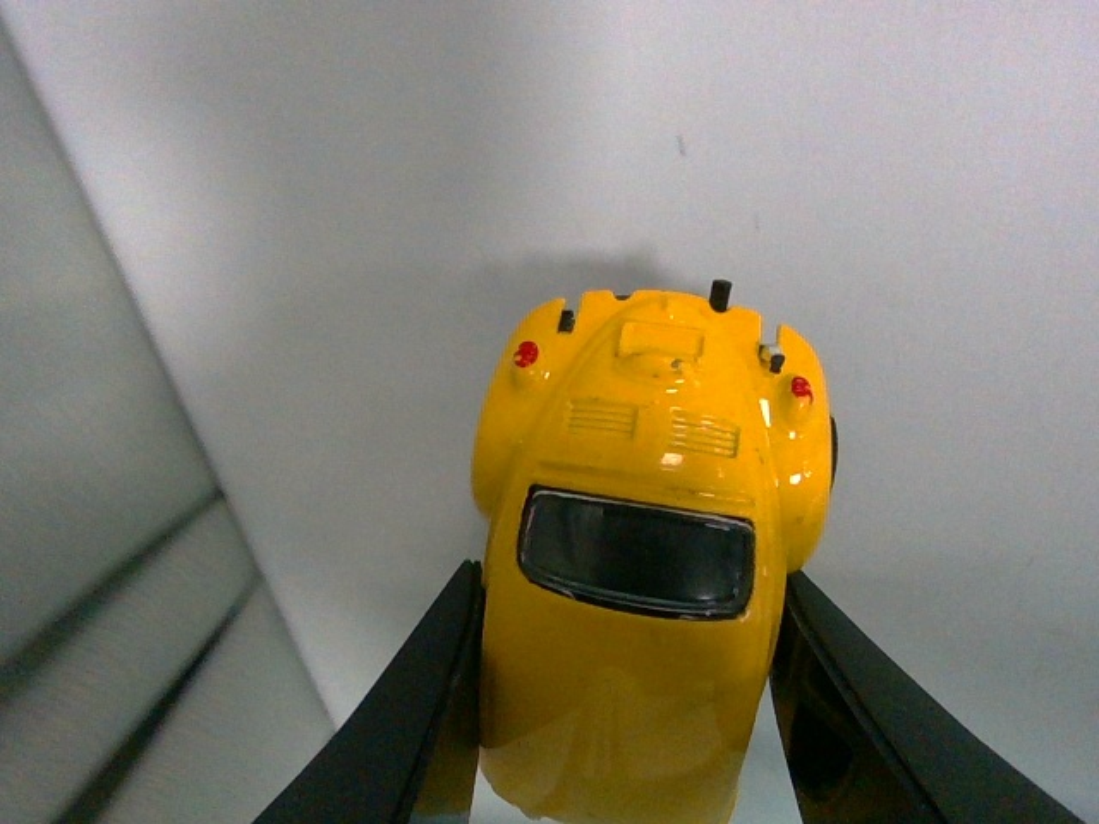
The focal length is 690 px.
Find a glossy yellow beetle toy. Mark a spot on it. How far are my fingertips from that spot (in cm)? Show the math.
Where the fingertips would meet: pixel (609, 566), depth ≈ 10.2 cm
Glossy yellow beetle toy: pixel (639, 515), depth ≈ 7.5 cm
Forward = object depth - fingertip depth = 7.5 - 10.2 = -2.7 cm
Right of the fingertips ≈ 0.1 cm
Down from the fingertips ≈ -1.1 cm
Distance = sqrt(forward^2 + right^2 + down^2) = sqrt((-2.7)^2 + 0.1^2 + (-1.1)^2) = 2.9 cm
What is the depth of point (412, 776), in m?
0.06
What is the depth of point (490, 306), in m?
0.12
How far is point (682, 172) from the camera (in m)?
0.11
